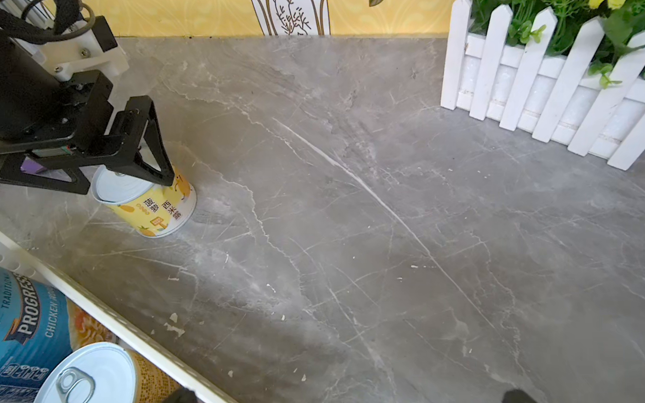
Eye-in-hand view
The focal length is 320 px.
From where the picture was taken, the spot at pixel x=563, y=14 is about 26 cm away.
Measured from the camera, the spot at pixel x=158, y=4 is 60 cm away.
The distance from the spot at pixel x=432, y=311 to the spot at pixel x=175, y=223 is 28 cm.
